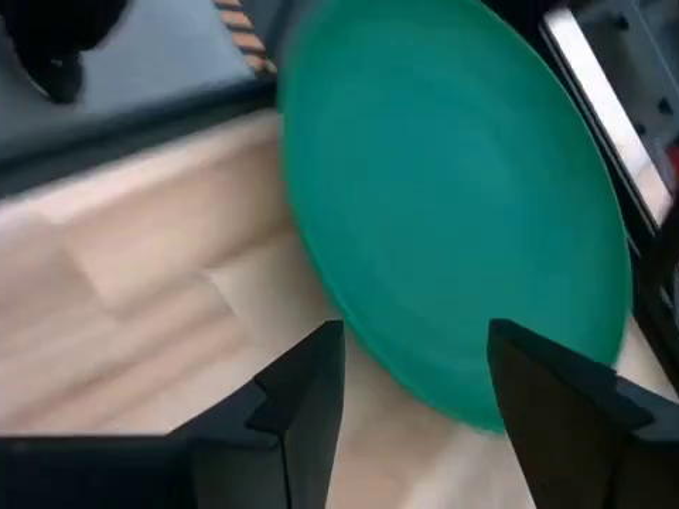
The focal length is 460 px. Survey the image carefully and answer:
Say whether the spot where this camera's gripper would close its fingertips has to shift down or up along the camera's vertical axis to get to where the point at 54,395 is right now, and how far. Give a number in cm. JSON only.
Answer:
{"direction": "down", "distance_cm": 2.2}

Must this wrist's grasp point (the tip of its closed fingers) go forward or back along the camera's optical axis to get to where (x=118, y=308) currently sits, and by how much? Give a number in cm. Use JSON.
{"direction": "forward", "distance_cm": 4.5}

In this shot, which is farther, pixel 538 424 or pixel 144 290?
pixel 144 290

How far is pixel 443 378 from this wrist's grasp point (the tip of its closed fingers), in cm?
11.2

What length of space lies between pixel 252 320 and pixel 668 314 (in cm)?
32.9

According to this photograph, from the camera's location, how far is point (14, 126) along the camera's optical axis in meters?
0.152

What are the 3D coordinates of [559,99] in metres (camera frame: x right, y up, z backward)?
(0.138, 0.097, -0.277)

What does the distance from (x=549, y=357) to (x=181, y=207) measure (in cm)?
13.8

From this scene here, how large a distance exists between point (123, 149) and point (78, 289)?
5.2 centimetres

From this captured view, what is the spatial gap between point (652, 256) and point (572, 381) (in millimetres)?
324

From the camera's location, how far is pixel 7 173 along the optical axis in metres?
0.148

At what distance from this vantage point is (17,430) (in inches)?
5.22

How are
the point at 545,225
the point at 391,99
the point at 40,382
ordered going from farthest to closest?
the point at 545,225 → the point at 391,99 → the point at 40,382

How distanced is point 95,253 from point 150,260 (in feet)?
0.055

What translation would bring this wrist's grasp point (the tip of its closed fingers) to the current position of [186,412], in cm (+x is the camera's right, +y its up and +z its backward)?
(-6.9, -3.3, -4.7)

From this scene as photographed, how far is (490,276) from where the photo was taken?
0.803ft

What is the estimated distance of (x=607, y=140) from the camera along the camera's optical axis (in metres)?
0.335

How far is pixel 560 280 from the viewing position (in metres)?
0.264

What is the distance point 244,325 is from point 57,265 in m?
0.063

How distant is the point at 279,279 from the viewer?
0.185 meters

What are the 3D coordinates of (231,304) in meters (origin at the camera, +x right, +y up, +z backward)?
(-0.040, -0.019, -0.172)

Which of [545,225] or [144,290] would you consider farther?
[545,225]

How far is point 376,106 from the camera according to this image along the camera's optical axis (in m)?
0.234

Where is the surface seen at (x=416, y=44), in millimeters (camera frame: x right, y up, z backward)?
(43, 115, -247)

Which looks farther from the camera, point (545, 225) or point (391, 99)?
point (545, 225)

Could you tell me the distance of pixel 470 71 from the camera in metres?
0.265

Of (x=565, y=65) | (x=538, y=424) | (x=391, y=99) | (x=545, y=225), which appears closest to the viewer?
(x=538, y=424)
